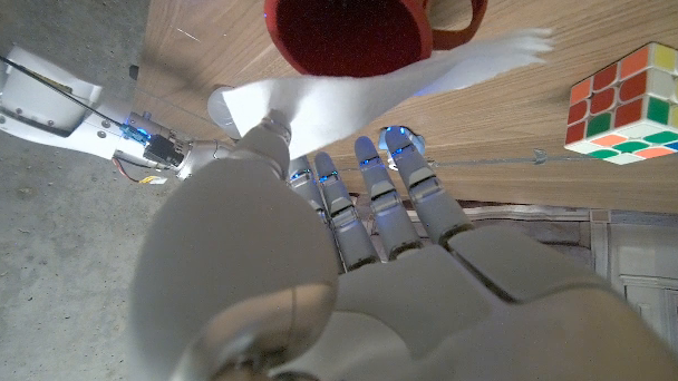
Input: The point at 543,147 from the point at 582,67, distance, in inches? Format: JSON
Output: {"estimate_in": 6.2}
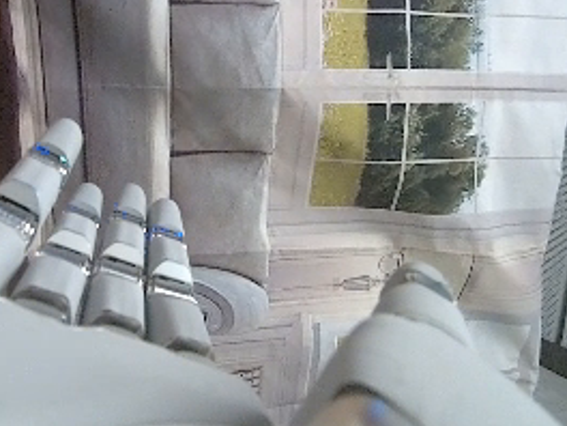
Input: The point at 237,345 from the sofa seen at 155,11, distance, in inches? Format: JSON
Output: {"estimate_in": 17.5}
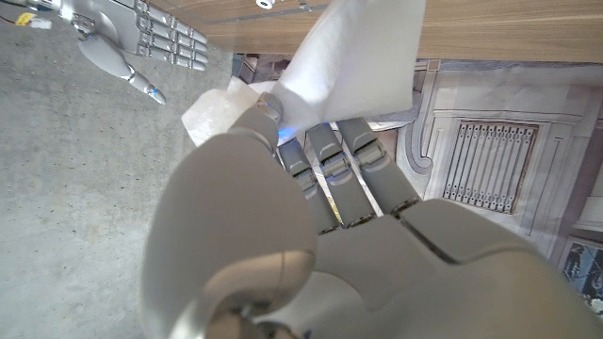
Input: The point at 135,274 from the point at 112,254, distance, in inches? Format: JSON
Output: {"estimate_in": 4.9}
